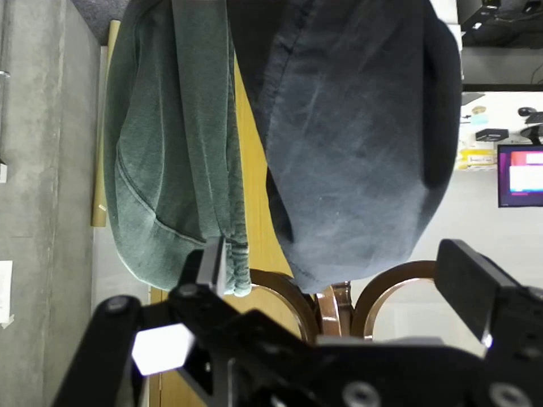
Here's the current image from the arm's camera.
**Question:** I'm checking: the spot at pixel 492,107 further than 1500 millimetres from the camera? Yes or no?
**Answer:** yes

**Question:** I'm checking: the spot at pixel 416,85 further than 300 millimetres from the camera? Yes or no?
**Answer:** no

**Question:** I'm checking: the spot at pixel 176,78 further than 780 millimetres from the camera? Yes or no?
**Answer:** no

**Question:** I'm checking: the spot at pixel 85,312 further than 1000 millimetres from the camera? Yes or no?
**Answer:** yes

